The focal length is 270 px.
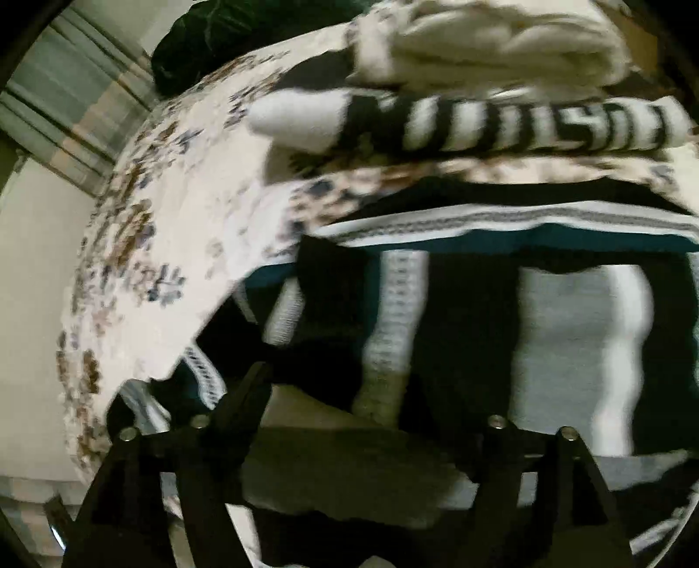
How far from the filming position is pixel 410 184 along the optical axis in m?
0.233

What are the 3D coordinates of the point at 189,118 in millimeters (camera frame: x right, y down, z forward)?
(-427, -490, 519)

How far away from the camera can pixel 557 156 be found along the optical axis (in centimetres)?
18.7

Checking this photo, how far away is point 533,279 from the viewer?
0.521ft

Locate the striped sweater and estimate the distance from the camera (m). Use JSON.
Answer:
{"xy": [502, 315], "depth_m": 0.161}

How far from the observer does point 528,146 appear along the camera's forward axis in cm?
18.6

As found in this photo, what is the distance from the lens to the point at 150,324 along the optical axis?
0.339 m

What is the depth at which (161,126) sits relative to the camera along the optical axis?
2.032 feet

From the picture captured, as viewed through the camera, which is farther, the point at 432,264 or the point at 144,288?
the point at 144,288

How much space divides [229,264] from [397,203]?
201 mm

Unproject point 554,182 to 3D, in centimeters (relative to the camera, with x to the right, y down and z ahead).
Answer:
(20.0, -11.3, 18.6)

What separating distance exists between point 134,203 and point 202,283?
0.448m

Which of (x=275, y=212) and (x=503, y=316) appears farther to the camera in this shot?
(x=275, y=212)

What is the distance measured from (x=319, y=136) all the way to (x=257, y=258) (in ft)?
0.471

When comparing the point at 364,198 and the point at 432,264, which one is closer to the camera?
the point at 432,264

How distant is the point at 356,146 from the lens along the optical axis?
236 millimetres

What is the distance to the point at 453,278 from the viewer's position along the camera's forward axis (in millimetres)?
175

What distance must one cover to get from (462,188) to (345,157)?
5.42 inches
